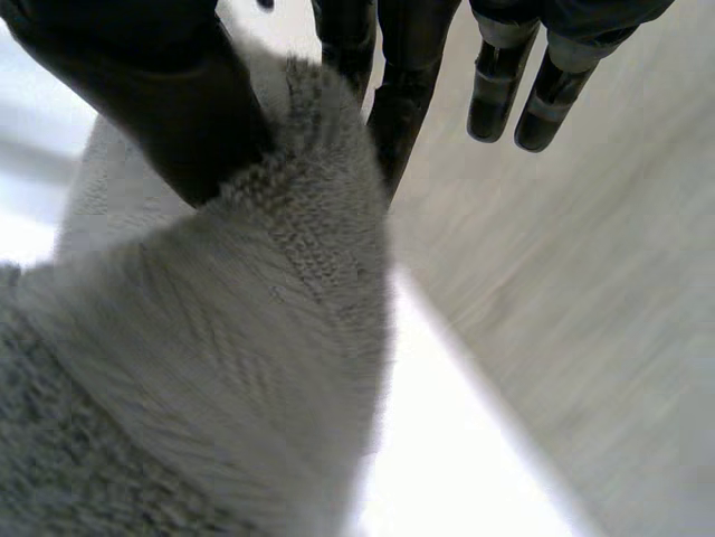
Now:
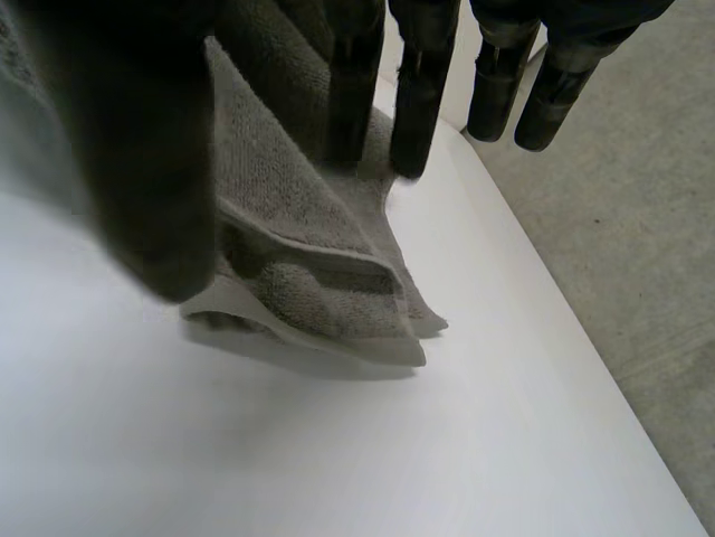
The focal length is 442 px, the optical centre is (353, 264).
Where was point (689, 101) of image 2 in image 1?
[461, 98]
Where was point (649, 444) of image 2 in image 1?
[470, 380]
